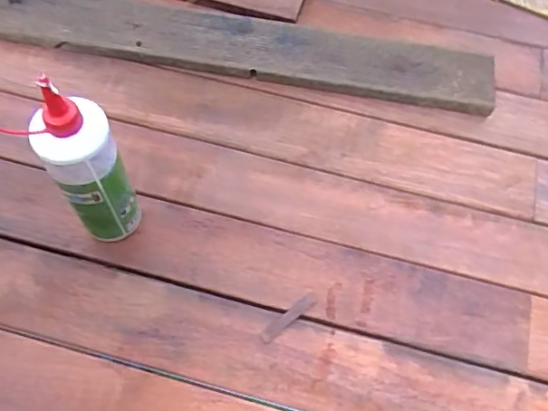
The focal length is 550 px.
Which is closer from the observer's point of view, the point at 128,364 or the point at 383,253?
the point at 128,364

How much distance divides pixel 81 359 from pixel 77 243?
12.9cm

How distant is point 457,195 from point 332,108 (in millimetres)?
191

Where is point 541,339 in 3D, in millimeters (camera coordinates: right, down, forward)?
(284, 143, 591)

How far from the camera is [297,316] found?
587 mm

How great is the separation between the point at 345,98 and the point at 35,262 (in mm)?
423

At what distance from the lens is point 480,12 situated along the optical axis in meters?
0.786

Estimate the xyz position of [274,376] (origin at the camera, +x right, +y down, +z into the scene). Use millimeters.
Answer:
(0, 174, 562)

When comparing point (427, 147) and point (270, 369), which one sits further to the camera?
point (427, 147)

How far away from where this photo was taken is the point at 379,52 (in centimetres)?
72.6

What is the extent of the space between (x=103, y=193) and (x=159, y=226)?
12.1cm

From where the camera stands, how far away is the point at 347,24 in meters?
0.775

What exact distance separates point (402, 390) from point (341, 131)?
12.50 inches

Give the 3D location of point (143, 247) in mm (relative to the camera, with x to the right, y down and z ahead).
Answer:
(-146, 47, 612)

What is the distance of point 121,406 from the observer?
53.8 cm

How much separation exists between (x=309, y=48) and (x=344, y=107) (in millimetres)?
92

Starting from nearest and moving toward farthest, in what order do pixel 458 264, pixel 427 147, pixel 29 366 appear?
1. pixel 29 366
2. pixel 458 264
3. pixel 427 147

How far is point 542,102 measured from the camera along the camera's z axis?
2.428ft

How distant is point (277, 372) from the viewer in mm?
563

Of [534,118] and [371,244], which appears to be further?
[534,118]

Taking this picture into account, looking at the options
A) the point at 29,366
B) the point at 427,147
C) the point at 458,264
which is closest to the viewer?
the point at 29,366

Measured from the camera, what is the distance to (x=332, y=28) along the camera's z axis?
2.513 feet

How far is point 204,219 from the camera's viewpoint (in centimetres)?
63.1
